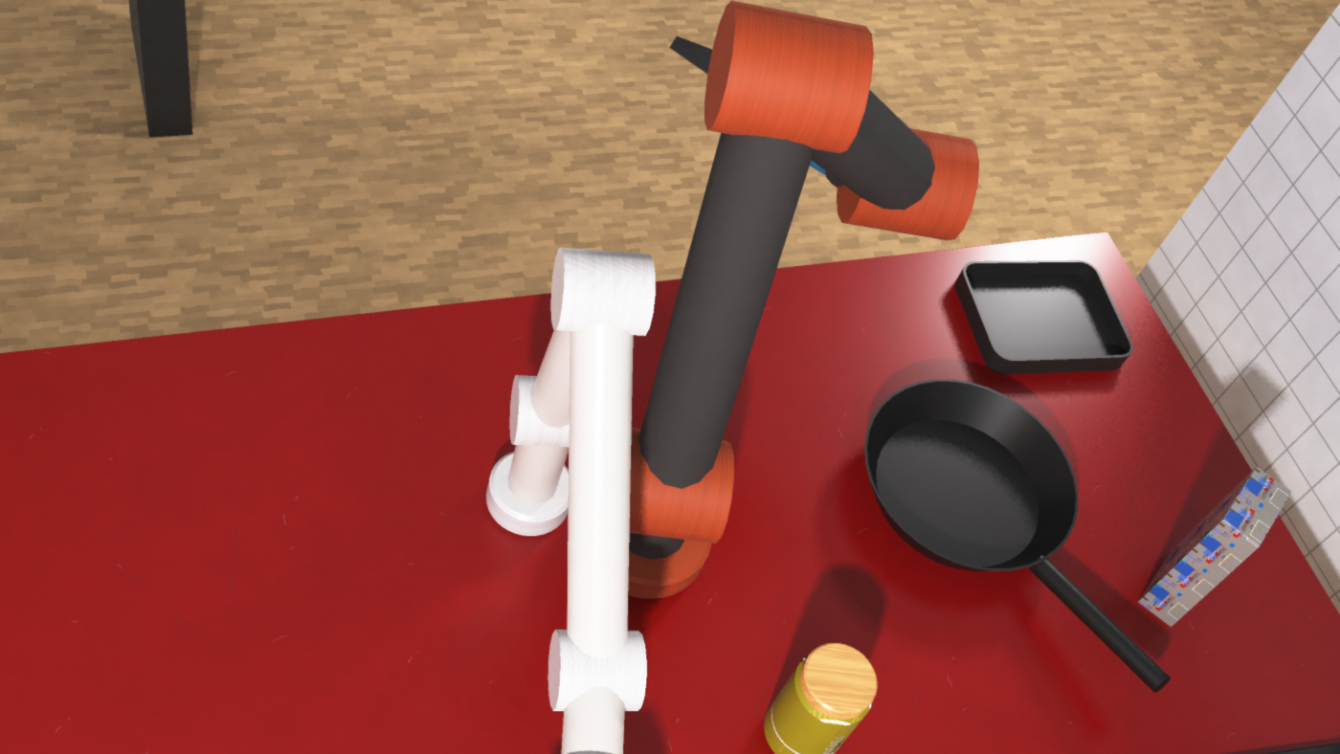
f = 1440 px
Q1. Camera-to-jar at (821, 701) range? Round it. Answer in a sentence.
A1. It's roughly 1.2 m from the lens.

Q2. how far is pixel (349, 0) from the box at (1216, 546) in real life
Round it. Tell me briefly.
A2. approx 2.2 m

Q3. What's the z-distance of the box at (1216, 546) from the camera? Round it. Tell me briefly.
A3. Looks like 1.4 m.

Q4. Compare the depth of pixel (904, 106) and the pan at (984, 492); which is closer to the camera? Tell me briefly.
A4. Closer: the pan at (984, 492)

